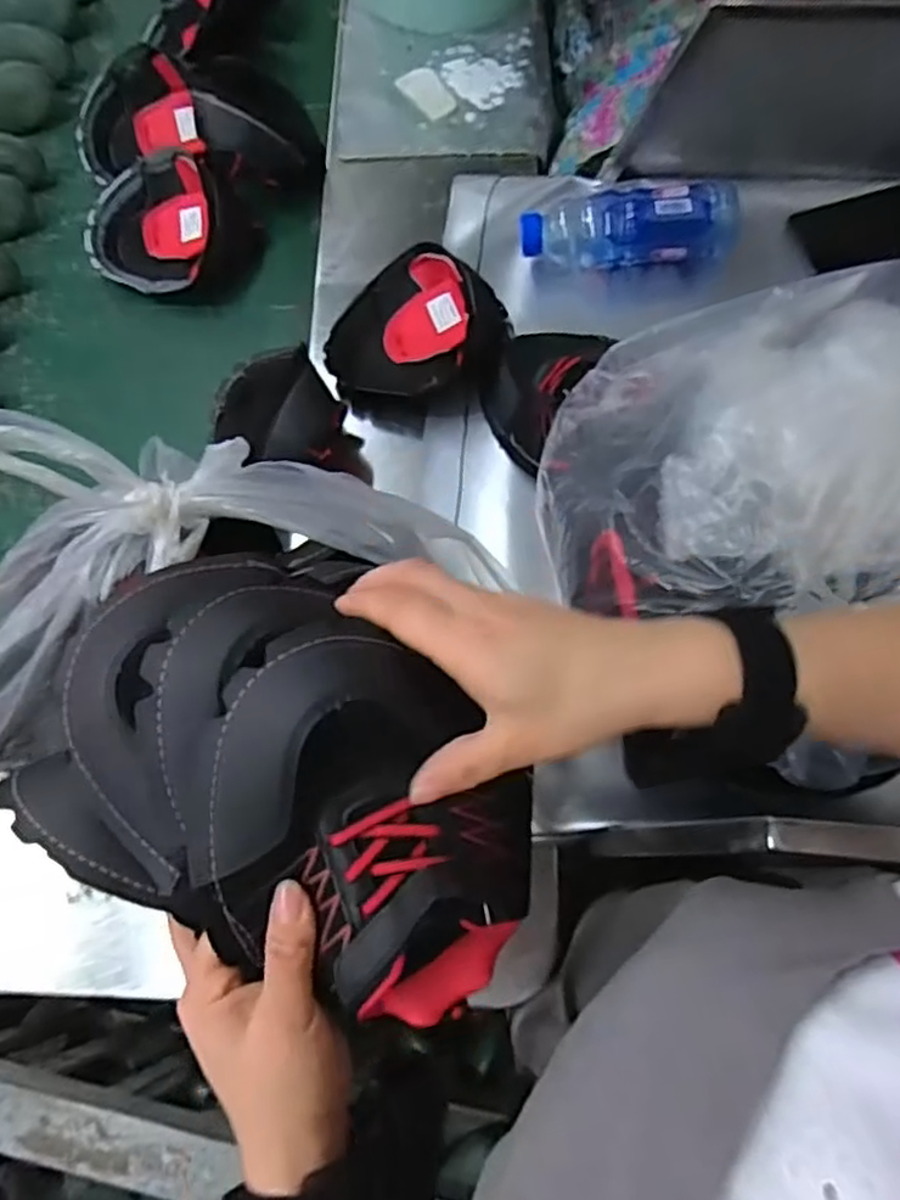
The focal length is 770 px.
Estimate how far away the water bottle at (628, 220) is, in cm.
77.6
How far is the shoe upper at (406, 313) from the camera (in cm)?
76.9
